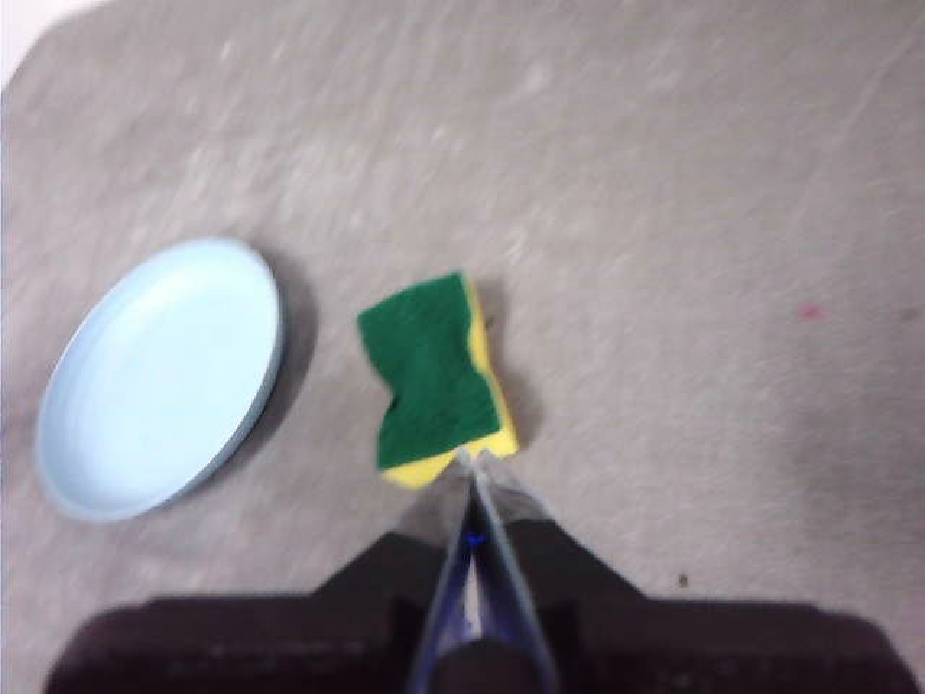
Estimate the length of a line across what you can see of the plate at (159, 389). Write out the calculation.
Physical size ~ 19.8 cm
Edges: (49, 493), (271, 272)
Size in pixels = sqrt((271 - 49)**2 + (493 - 272)**2) = 313 px
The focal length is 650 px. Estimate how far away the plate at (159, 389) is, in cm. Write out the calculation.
Distance from the camera = focal length * physical size / size in pixels = 650 * 19.8 / 313 = 41.1 cm
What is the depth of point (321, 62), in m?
0.564
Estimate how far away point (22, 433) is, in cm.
50.8
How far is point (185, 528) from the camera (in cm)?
39.5
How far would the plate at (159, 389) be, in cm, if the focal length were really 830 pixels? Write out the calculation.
Distance from the camera = focal length * physical size / size in pixels = 830 * 19.8 / 313 = 52.5 cm
